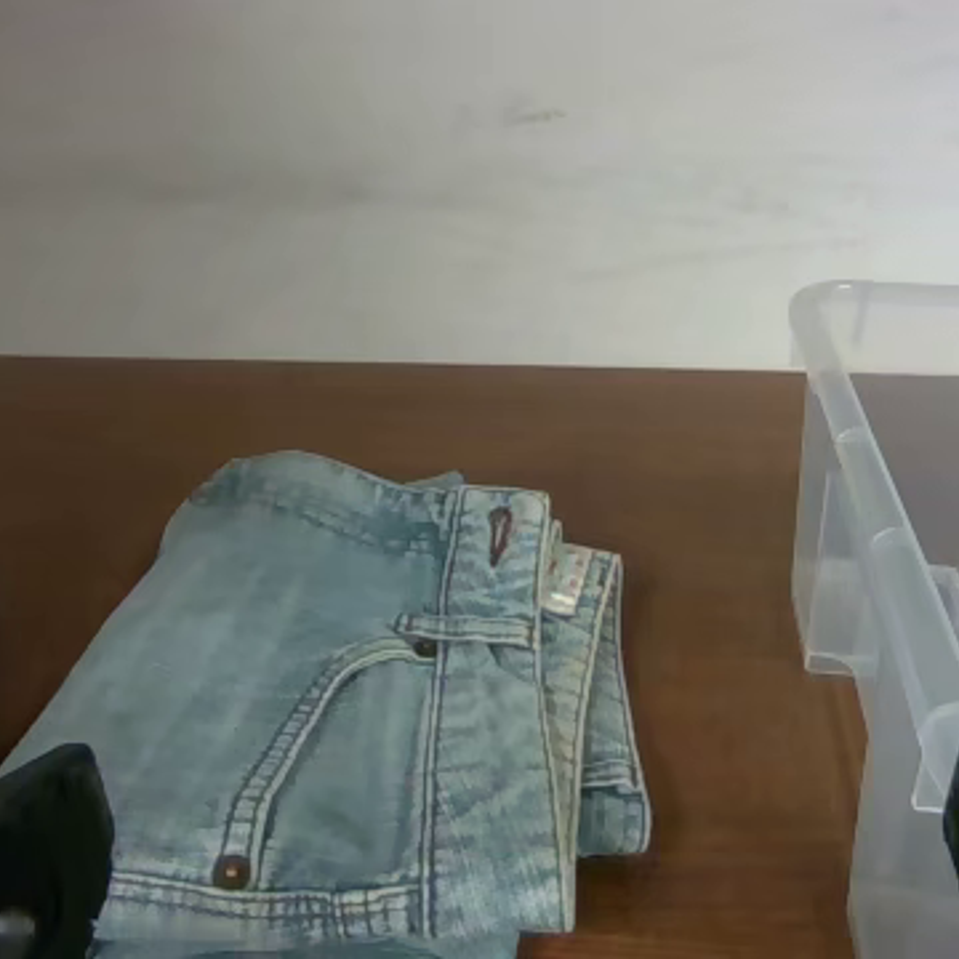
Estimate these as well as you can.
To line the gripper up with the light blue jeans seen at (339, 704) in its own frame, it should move 6.7cm left and 12.6cm down.
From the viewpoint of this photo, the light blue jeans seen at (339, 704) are 29.6cm away.
